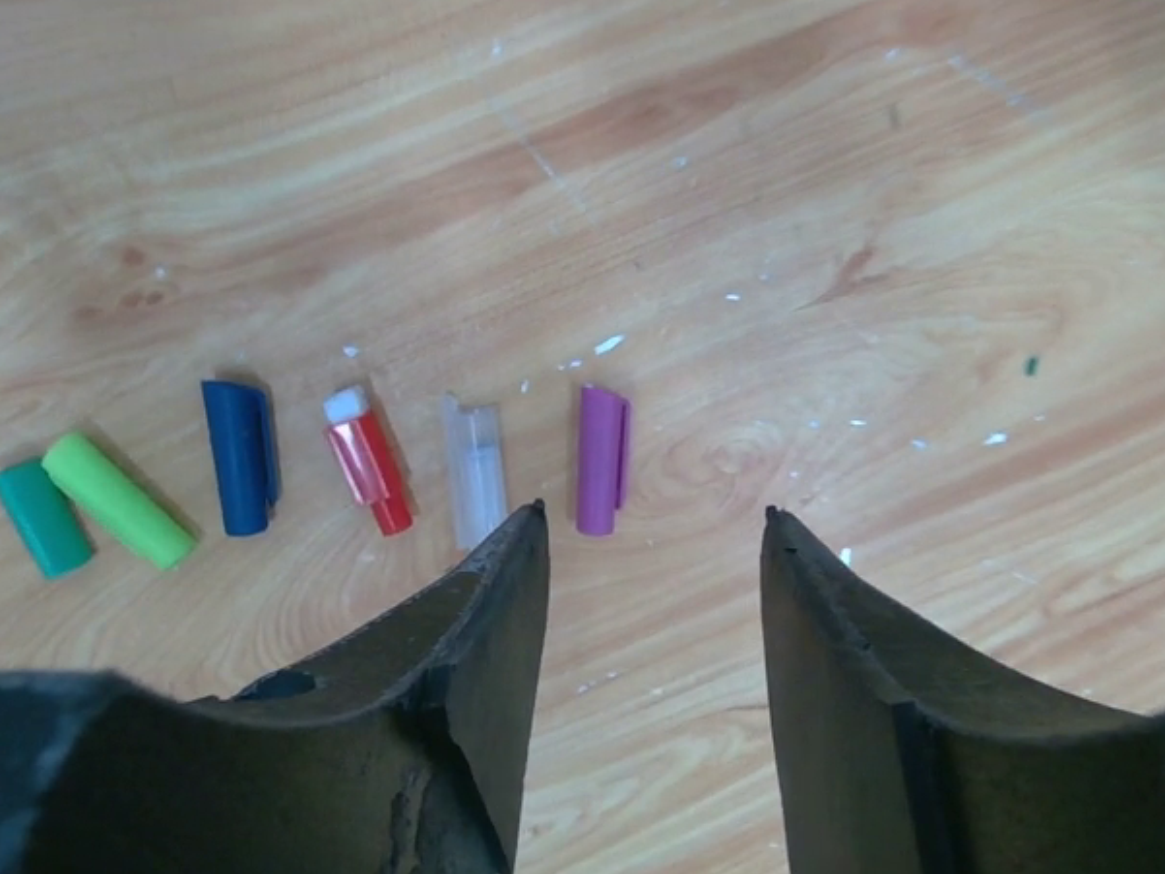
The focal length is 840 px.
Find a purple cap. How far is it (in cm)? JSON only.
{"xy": [605, 409], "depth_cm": 23.1}
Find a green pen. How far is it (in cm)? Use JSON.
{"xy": [86, 477], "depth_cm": 21.2}
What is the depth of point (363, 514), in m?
0.235
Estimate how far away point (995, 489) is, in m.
0.266
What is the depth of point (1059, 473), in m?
0.270
